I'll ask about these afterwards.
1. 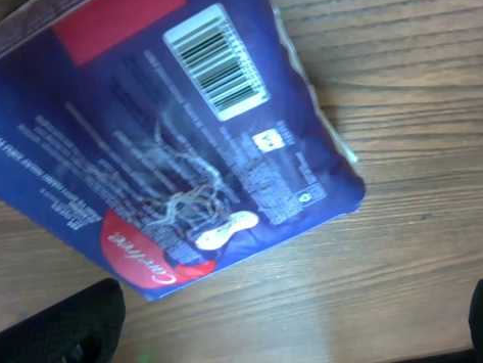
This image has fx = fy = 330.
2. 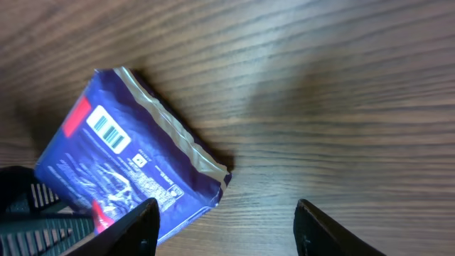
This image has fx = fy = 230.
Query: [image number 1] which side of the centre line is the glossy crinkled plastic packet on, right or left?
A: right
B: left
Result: B
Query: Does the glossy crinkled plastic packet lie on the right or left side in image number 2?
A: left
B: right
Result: A
